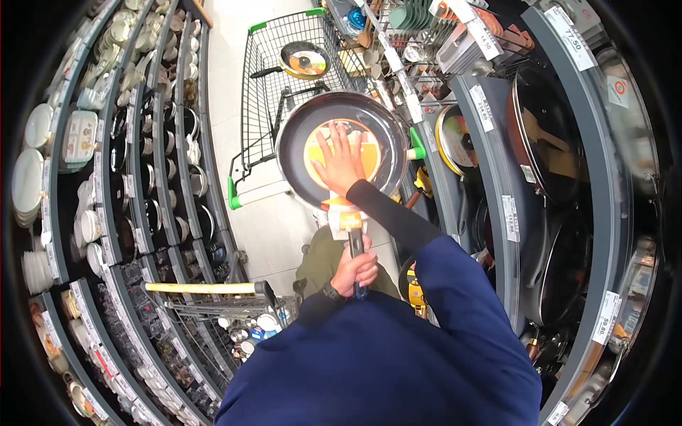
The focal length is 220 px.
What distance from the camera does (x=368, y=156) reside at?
0.504 m

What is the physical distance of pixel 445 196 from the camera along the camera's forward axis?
64.8cm

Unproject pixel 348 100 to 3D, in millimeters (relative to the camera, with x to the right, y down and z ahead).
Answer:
(6, -285, 462)

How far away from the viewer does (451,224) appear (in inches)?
25.76

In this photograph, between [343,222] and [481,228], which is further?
[481,228]

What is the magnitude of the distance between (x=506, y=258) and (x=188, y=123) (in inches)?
71.86

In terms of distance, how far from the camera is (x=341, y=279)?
41.9 centimetres

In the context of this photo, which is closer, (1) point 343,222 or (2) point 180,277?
(1) point 343,222

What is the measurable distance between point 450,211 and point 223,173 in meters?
1.501

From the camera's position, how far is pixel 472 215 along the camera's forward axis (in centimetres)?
67.6

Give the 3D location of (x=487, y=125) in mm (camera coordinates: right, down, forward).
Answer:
(293, -200, 353)

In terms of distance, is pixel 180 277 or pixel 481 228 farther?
pixel 180 277

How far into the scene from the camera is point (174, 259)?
0.811 m

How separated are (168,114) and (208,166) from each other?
0.506 meters

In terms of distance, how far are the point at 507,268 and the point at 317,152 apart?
51.8 centimetres

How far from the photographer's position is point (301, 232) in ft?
4.867

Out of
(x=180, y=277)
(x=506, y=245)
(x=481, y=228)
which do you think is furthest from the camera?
(x=180, y=277)

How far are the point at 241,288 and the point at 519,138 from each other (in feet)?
2.361

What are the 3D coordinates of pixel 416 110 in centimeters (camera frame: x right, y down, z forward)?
(23.1, -36.8, 63.2)

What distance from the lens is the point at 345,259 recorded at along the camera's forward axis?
1.433ft

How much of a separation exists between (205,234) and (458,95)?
1.449 meters

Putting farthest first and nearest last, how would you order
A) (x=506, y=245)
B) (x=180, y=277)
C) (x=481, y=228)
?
(x=180, y=277) > (x=481, y=228) > (x=506, y=245)

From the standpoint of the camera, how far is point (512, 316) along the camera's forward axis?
0.408 m
